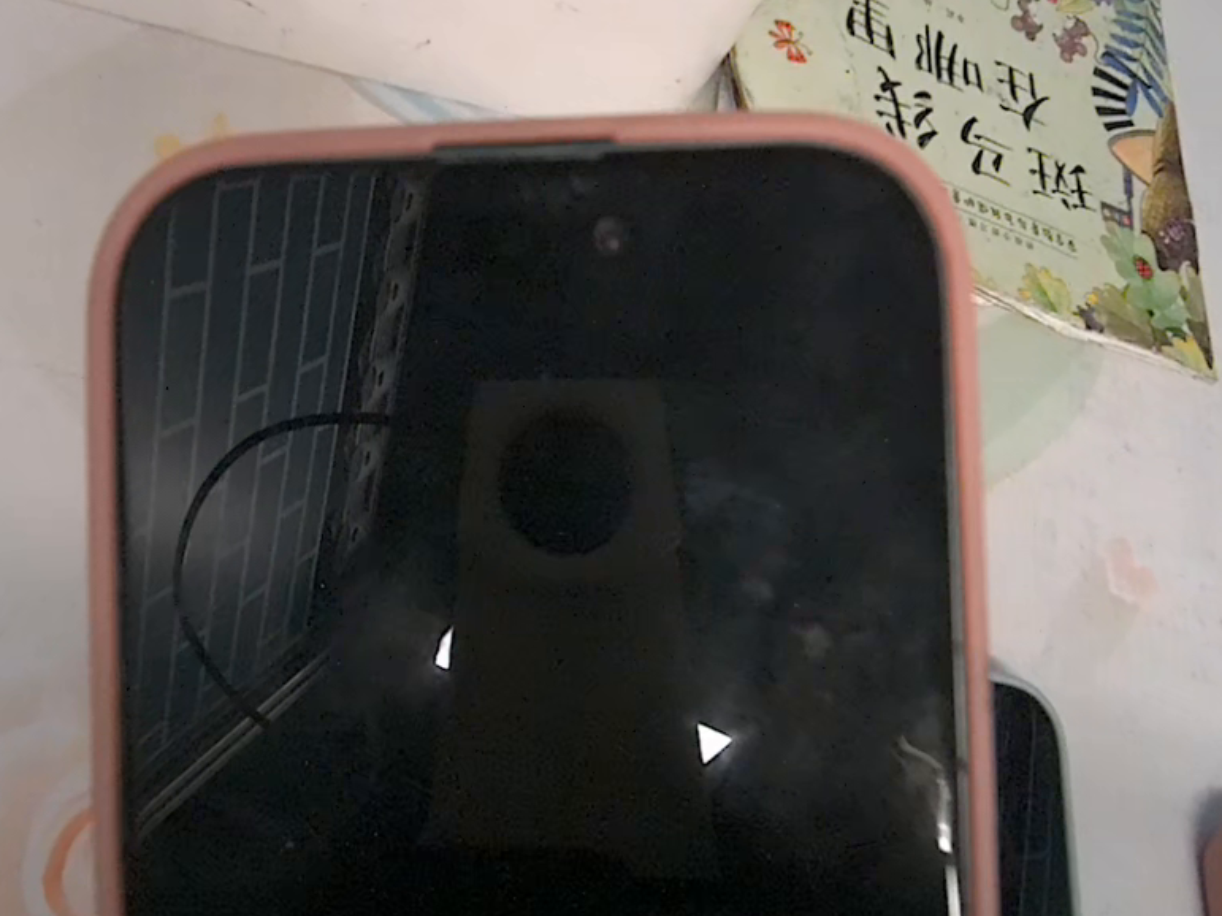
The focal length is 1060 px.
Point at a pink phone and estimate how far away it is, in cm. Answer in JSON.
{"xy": [474, 661], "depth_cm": 8.5}
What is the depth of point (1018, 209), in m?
0.309
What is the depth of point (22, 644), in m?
0.186
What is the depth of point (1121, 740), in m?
0.262
